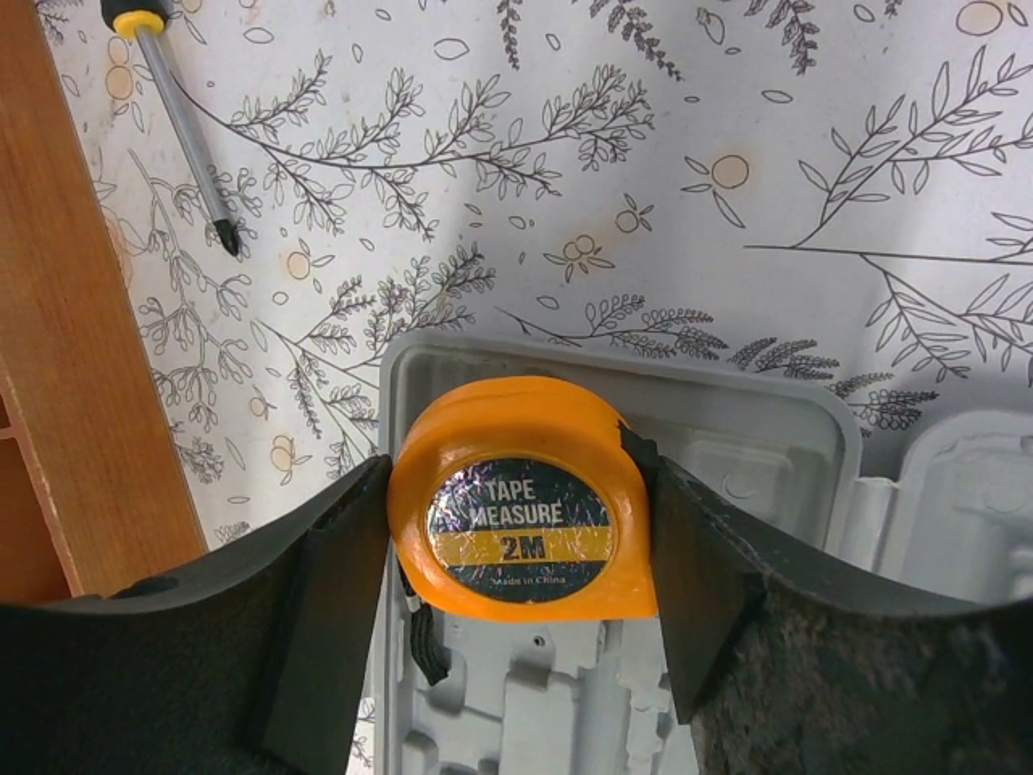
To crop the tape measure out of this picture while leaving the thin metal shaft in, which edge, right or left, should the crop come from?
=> Right.
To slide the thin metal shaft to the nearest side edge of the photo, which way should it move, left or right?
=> Left.
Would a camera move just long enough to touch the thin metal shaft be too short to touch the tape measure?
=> No.
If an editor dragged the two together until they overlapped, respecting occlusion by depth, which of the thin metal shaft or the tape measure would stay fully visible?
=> The tape measure.
